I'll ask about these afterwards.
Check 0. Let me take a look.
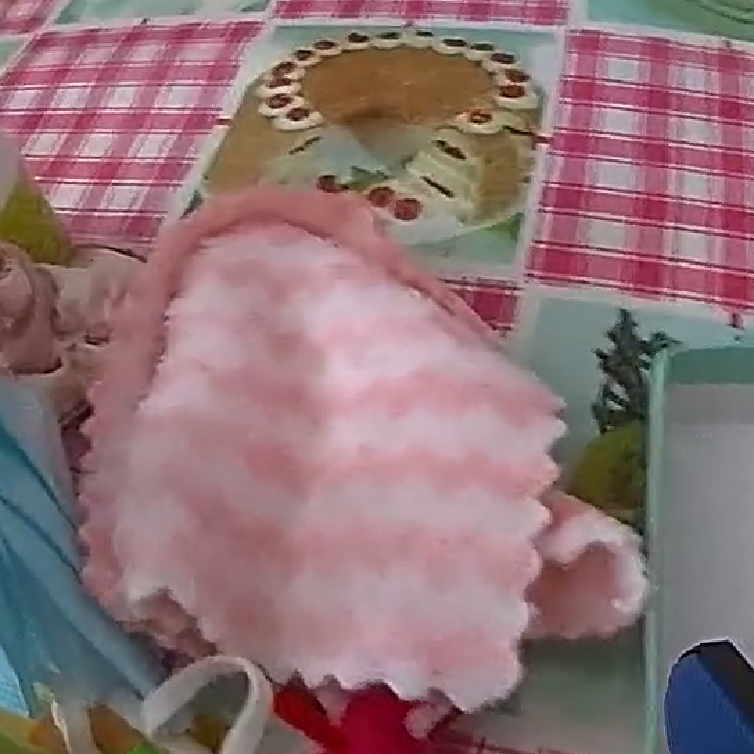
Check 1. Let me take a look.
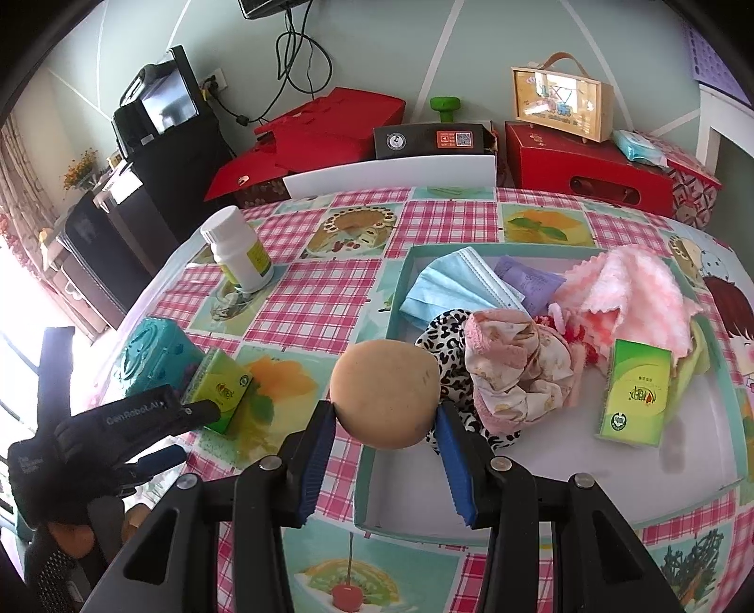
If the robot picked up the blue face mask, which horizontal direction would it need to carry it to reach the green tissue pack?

Left.

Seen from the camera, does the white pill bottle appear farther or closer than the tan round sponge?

Farther.

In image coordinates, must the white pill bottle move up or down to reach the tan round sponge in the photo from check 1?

Down.

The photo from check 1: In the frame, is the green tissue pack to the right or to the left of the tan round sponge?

Left.

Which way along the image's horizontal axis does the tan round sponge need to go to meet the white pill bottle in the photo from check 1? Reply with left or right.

Left.

